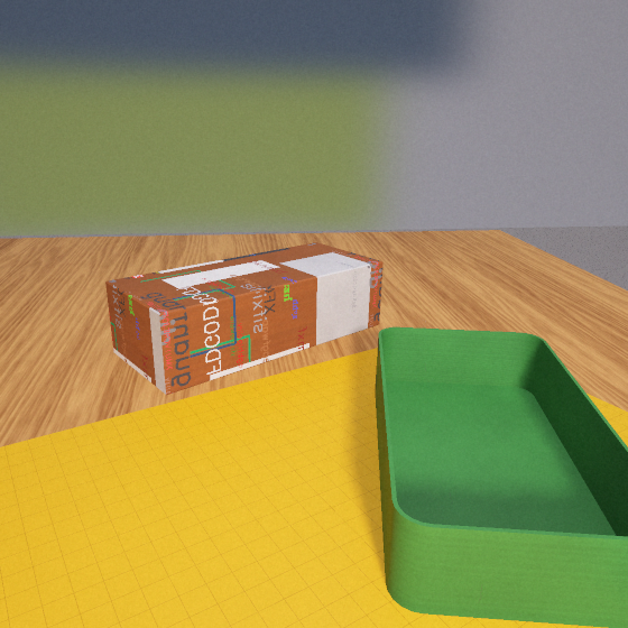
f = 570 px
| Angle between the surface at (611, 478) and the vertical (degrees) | 0° |
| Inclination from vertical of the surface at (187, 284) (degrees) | 90° |
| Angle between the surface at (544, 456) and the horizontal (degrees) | 0° |
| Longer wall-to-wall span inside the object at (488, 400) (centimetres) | 16.2 centimeters |
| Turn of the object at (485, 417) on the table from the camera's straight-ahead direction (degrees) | 4° |
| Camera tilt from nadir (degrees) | 69° |
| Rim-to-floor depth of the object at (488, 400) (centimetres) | 3.4 centimeters |
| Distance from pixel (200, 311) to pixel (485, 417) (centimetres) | 16.6 centimeters |
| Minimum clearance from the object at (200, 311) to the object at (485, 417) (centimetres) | 6.6 centimeters |
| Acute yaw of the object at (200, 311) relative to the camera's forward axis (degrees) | 49° |
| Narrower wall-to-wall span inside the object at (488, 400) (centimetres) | 8.9 centimeters |
